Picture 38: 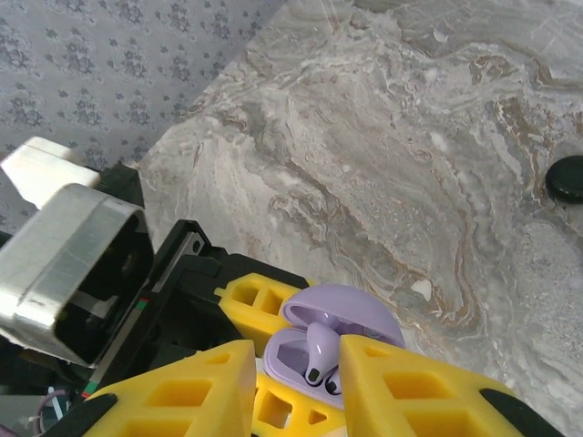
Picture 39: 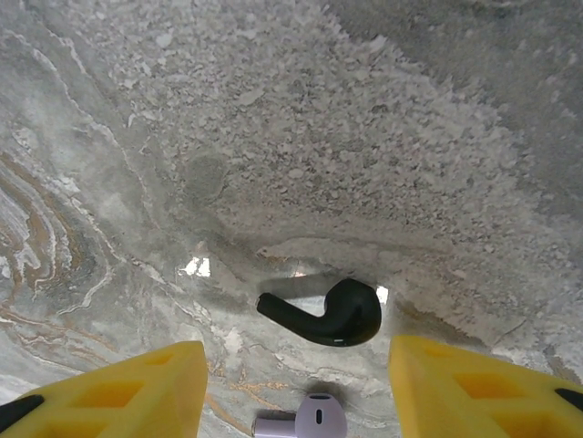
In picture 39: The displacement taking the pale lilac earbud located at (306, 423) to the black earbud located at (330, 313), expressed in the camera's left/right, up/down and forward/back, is 0.6 centimeters right, 3.8 centimeters up and 1.4 centimeters back.
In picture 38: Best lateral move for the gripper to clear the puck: left.
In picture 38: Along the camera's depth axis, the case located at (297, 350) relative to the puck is closer.
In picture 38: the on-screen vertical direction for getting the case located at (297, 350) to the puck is up
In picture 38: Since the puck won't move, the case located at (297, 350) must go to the right in the image to meet it.
